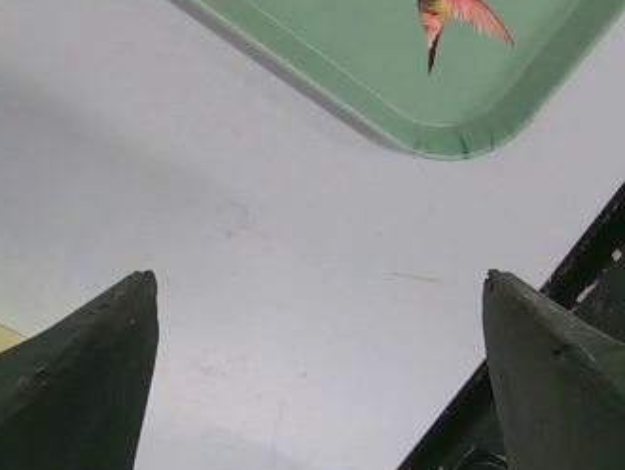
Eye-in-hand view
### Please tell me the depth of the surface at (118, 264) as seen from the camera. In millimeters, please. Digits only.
350

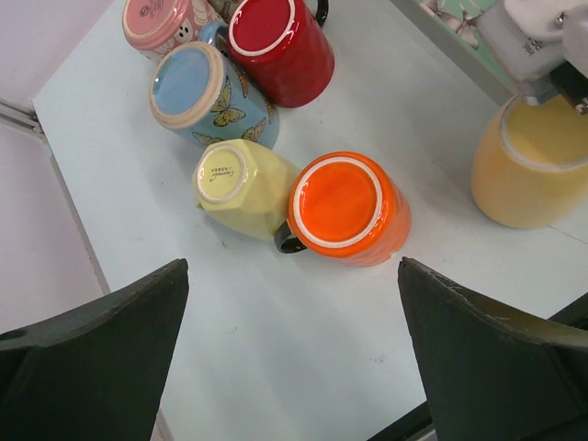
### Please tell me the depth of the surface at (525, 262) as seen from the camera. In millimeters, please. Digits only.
287

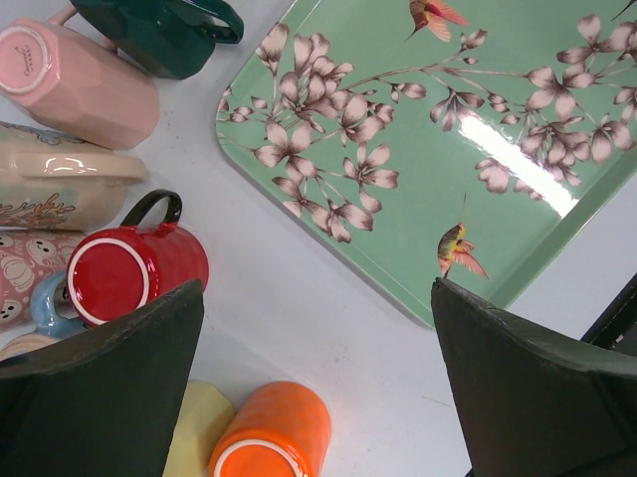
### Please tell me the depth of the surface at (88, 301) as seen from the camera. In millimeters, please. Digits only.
299

